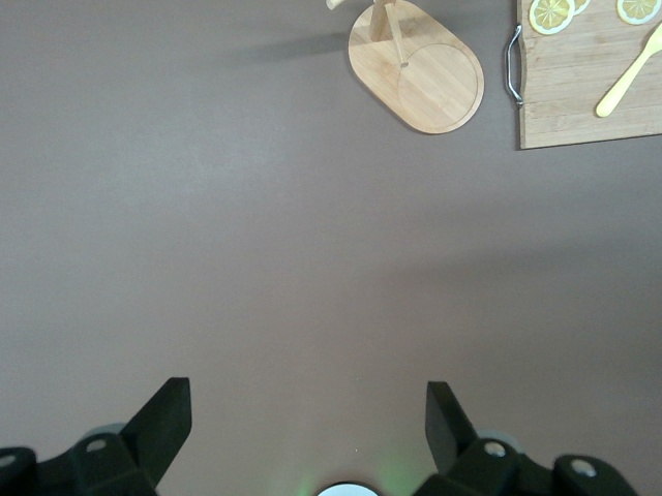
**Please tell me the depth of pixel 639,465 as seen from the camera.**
Looks like 71.3 centimeters.

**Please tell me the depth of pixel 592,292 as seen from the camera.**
Looks like 65.6 centimeters.

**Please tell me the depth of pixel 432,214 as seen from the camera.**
Looks like 63.4 centimeters.

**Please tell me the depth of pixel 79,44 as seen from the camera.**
Looks like 59.1 centimeters.

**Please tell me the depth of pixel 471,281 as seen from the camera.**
Looks like 65.4 centimeters.

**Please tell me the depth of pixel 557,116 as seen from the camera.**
Looks like 58.9 centimeters.

